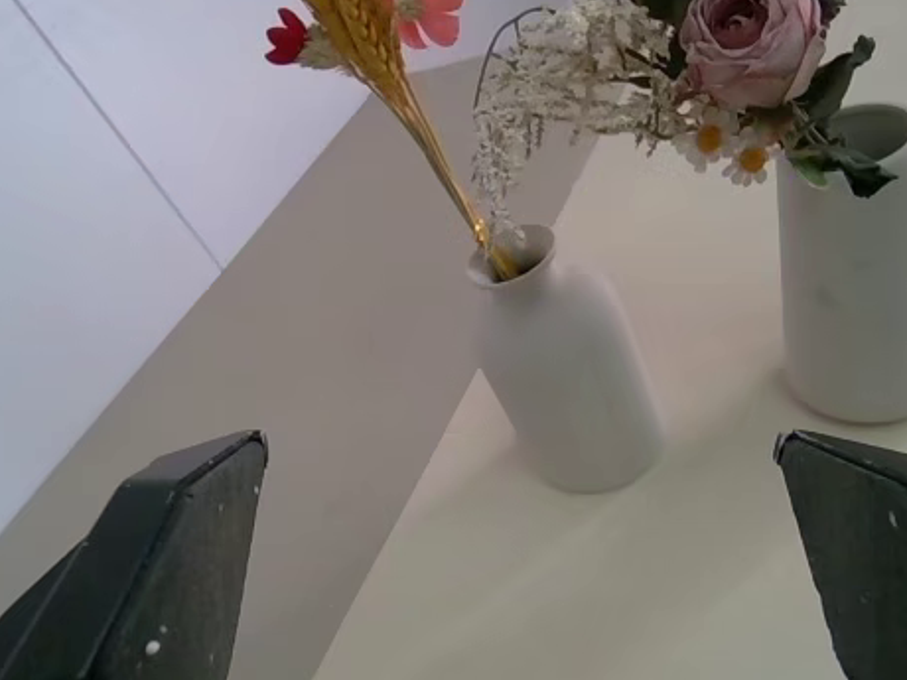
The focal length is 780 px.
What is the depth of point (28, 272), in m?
0.68
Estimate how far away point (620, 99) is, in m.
0.26
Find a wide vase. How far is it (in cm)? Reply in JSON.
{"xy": [870, 269], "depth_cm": 31.9}
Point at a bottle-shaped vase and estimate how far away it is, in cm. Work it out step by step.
Location: (564, 377)
Edges: (498, 396), (629, 327)
Size in pixels = √((629 − 498)² + (396 − 327)²) = 148 px
Physical size ≈ 7.6 cm
Depth = focal length × physical size / size in pixels = 780 × 7.6 / 148 = 40.1 cm
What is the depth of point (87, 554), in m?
0.07
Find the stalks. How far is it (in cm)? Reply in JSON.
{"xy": [361, 20], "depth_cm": 31.3}
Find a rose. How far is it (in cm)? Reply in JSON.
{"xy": [756, 30], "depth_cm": 22.2}
